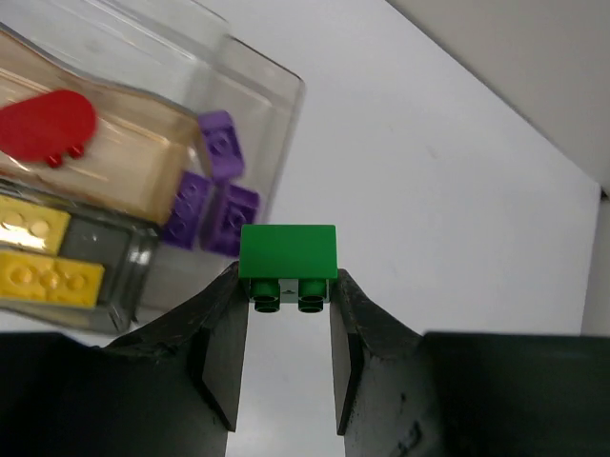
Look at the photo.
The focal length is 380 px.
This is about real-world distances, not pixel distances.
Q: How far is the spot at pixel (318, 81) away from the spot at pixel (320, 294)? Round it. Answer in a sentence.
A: The direct distance between the spot at pixel (318, 81) and the spot at pixel (320, 294) works out to 13 inches.
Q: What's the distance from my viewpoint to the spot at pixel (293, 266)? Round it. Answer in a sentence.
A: The image puts the spot at pixel (293, 266) at a depth of 5 inches.
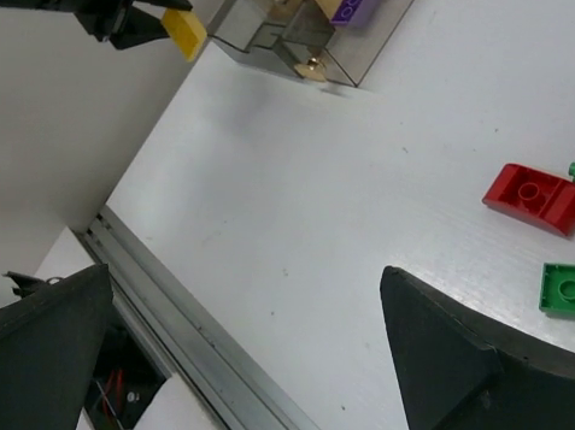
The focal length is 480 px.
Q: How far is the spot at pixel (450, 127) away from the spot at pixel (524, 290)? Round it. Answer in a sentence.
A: The direct distance between the spot at pixel (450, 127) and the spot at pixel (524, 290) works out to 6 inches.
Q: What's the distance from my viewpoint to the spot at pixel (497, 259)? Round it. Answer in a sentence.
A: The image puts the spot at pixel (497, 259) at a depth of 14 inches.
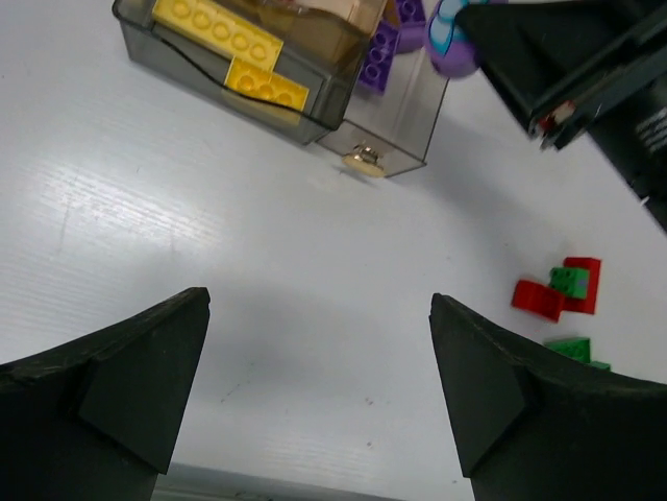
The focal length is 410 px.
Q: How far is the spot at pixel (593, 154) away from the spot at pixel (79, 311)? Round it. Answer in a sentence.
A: The direct distance between the spot at pixel (593, 154) and the spot at pixel (79, 311) works out to 22 inches.
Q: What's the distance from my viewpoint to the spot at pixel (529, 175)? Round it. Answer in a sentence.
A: The image puts the spot at pixel (529, 175) at a depth of 18 inches.
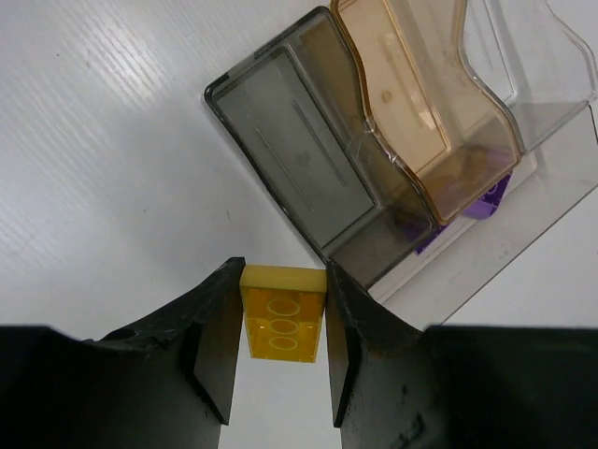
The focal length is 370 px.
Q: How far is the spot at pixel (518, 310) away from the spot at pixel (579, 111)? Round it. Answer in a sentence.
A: The direct distance between the spot at pixel (518, 310) and the spot at pixel (579, 111) works out to 9 inches.
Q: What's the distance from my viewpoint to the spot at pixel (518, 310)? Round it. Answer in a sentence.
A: The image puts the spot at pixel (518, 310) at a depth of 16 inches.
